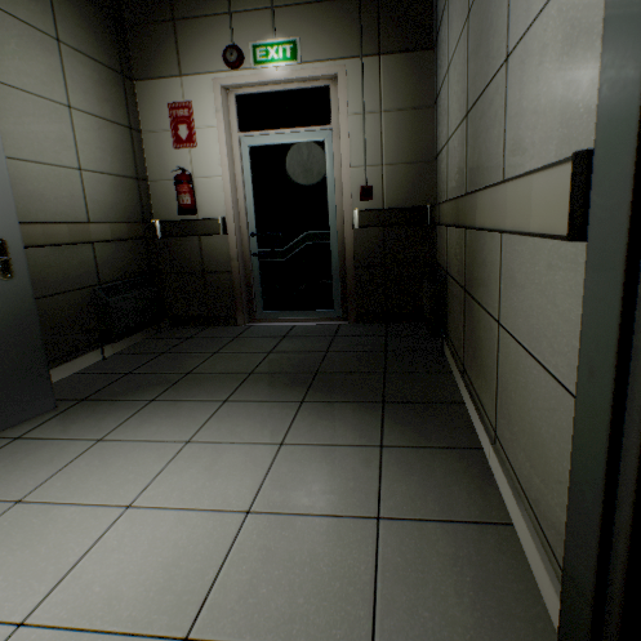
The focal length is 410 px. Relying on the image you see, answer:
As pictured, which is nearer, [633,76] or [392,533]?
[633,76]

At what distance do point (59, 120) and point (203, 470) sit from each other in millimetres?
3060

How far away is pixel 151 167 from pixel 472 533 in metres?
4.48

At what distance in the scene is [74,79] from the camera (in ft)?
11.3

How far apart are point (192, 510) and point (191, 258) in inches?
134

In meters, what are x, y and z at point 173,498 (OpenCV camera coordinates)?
(-0.60, 0.73, 1.74)

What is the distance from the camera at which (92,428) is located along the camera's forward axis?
2418 millimetres

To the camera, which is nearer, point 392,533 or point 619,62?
point 619,62

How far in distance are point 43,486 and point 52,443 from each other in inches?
17.7

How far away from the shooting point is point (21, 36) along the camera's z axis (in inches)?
117

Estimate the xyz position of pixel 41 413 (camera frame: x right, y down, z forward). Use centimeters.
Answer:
(-168, 56, 258)

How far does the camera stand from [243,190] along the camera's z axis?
4449mm

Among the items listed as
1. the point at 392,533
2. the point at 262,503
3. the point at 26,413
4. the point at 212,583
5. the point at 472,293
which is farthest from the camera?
the point at 26,413

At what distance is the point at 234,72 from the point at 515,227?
12.6 feet

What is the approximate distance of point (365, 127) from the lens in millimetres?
3983

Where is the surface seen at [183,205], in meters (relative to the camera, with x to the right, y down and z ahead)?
(-1.40, -1.19, 4.28)

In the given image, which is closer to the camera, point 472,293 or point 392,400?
point 472,293

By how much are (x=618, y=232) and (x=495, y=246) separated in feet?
3.33

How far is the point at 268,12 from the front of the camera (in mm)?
3887

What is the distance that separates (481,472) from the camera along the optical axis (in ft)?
5.75

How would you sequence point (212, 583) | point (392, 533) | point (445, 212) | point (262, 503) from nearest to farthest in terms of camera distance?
point (212, 583) → point (392, 533) → point (262, 503) → point (445, 212)

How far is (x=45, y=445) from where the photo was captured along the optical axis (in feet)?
7.43

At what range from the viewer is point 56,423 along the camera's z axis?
99.1 inches
